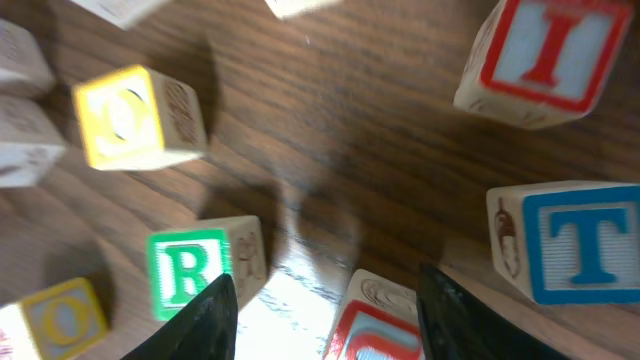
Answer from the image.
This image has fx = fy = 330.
Tell me whether the yellow-faced cube at (52, 324) is left or right of the green-edged cube at (216, 248) in the image.
a. left
b. right
Answer: a. left
Which vertical direction in image space increases the gripper's clearance from the yellow-faced cube at (52, 324)?
a. up
b. down
Answer: a. up
In this photo, would you say the yellow-faced cube at (52, 324) is down or up from the green-edged cube at (216, 248)?
a. up
b. down
Answer: b. down
